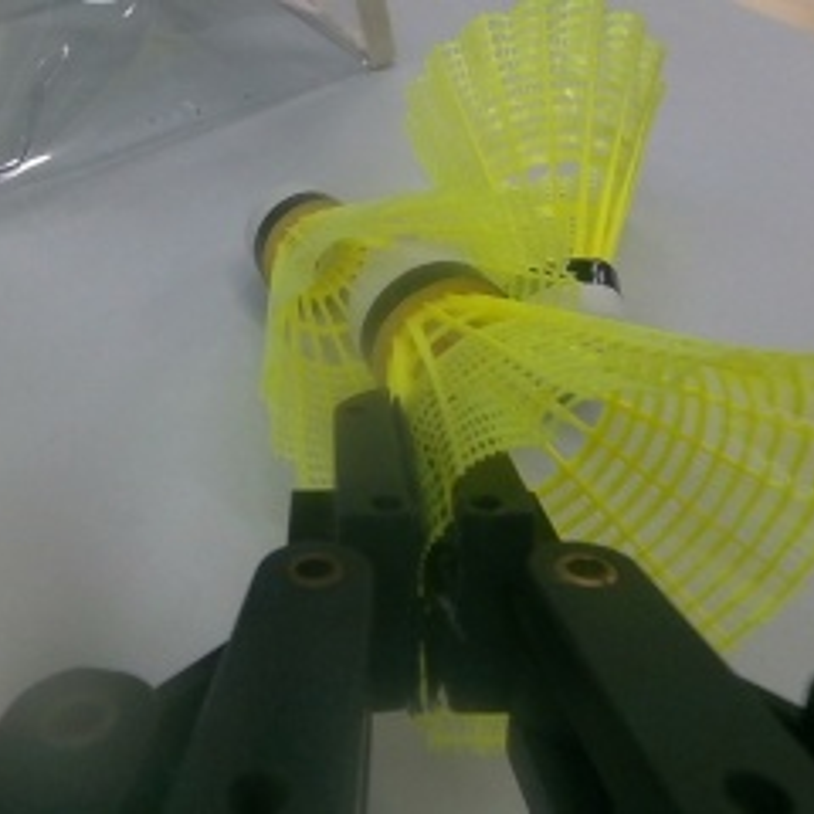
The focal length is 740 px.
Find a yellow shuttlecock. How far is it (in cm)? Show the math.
Position in the image: (537, 93)
Edge pixels: (409, 108), (643, 150)
Span in the image = √((643 - 409)² + (150 - 108)²) = 238 px
Real span ≈ 5.7 cm
Distance = focal length × real span / span in the image = 740 × 5.7 / 238 = 17.7 cm
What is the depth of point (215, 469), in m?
0.156
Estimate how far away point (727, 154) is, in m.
0.231
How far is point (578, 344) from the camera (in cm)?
9.9
